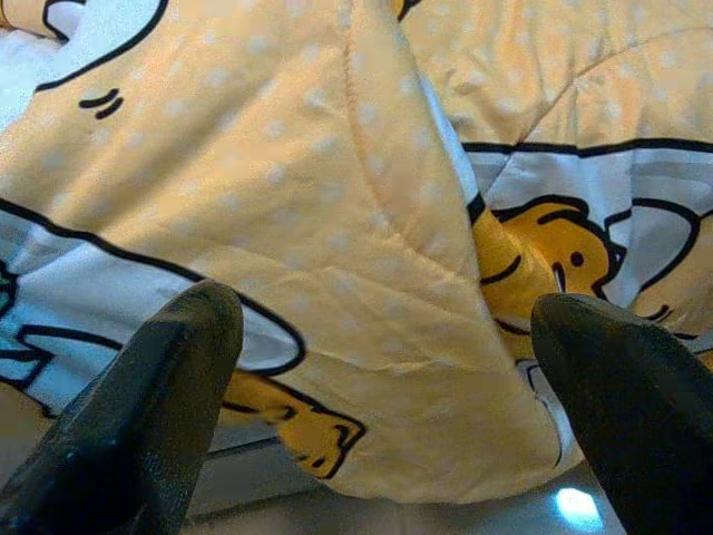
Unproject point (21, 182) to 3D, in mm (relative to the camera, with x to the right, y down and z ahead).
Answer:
(-152, -39, 205)

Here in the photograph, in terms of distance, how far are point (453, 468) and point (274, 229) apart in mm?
192

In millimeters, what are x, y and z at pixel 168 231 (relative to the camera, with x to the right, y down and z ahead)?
(-88, -17, 211)

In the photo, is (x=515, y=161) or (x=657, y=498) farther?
(x=515, y=161)

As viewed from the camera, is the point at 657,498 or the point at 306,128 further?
the point at 306,128

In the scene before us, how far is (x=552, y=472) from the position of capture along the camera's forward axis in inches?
11.76

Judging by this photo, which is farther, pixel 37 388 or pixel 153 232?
pixel 37 388

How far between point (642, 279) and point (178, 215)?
0.269 meters

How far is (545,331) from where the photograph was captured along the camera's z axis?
0.099 metres

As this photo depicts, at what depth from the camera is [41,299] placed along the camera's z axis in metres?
0.226

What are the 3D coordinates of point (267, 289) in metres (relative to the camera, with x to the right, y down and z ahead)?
(-0.044, 0.011, 0.226)

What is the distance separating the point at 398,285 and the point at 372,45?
4.16 inches

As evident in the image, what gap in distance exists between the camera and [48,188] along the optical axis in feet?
0.678

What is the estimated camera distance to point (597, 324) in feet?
0.262

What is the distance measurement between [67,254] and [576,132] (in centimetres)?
26.0

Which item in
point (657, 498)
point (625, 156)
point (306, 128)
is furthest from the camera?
point (625, 156)

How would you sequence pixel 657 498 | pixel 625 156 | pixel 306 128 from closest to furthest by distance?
1. pixel 657 498
2. pixel 306 128
3. pixel 625 156

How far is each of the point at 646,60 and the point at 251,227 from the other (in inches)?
8.47

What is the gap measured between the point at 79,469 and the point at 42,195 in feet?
0.645

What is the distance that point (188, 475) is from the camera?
0.073m

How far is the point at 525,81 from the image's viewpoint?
0.748ft

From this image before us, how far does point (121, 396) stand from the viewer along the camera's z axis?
2.43 inches

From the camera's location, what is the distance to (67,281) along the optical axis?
0.729 feet
